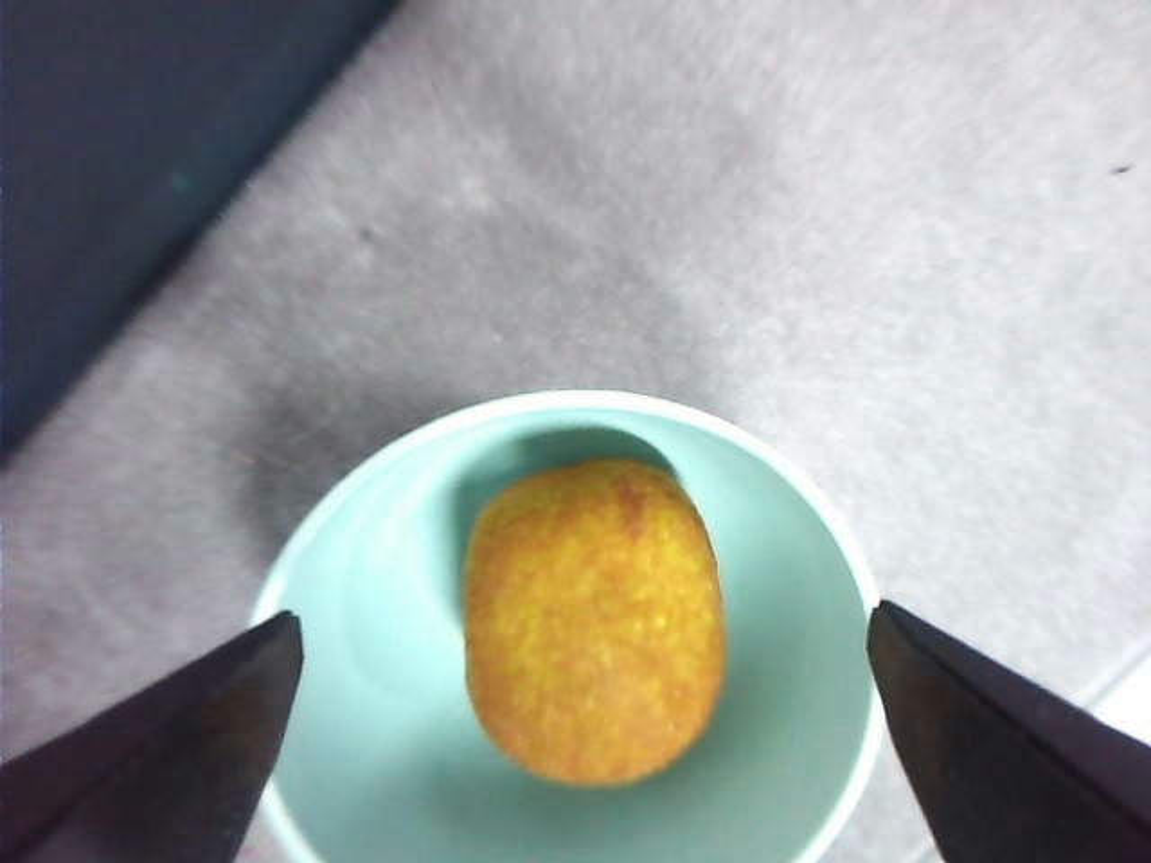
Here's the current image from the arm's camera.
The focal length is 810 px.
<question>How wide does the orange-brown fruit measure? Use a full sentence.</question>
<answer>Width-wise, the orange-brown fruit comes in at 0.055 m.</answer>
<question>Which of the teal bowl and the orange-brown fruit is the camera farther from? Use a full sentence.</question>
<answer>Of the teal bowl and the orange-brown fruit, the one farther from the camera is the teal bowl.</answer>
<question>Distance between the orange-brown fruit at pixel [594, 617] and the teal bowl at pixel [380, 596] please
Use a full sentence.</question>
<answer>Between the orange-brown fruit and the teal bowl, the distance is 0.056 m.</answer>
